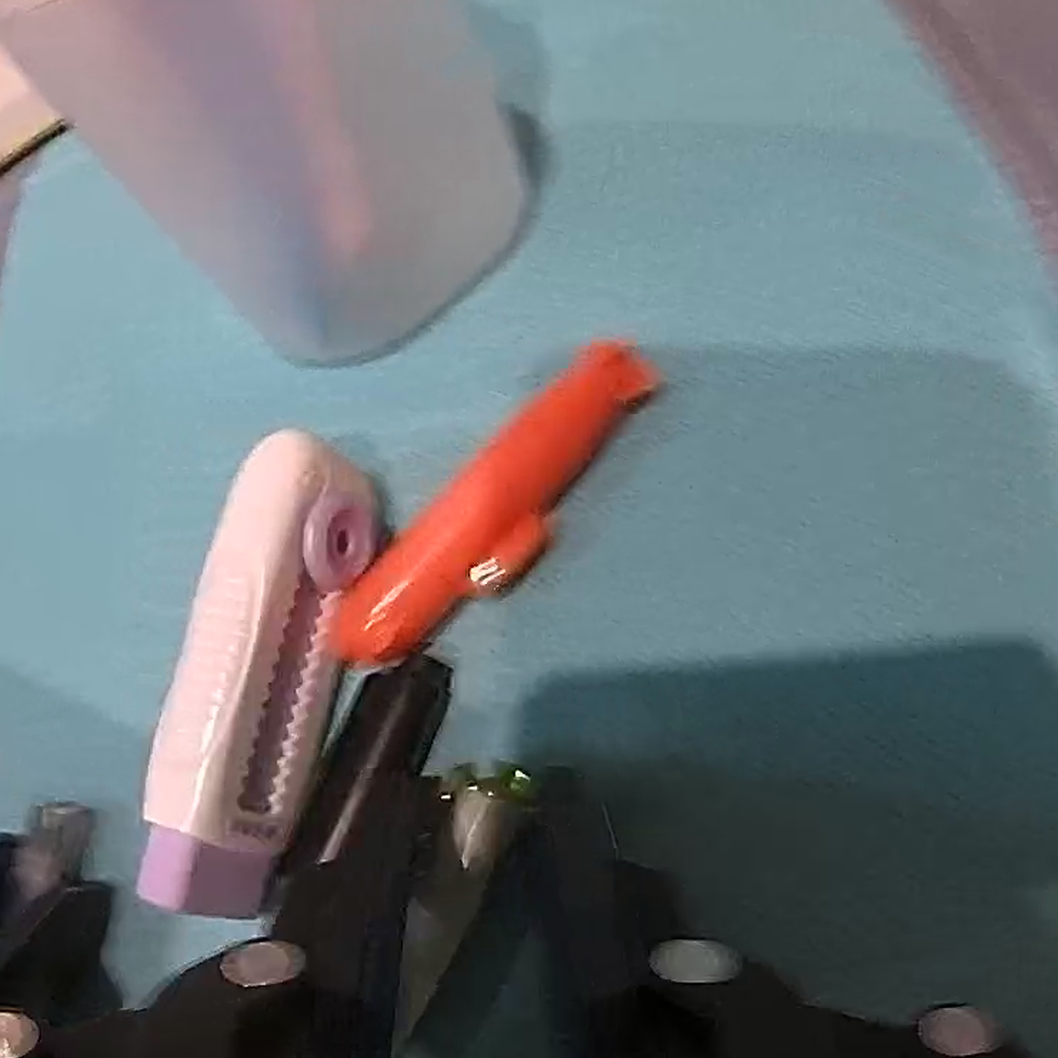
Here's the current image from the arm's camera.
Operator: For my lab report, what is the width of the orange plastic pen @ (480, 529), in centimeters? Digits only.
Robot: 1.8
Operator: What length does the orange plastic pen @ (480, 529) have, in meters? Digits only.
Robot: 0.070
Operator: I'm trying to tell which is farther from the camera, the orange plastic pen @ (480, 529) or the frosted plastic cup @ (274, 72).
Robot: orange plastic pen
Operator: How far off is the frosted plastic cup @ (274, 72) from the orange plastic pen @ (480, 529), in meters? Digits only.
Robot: 0.076
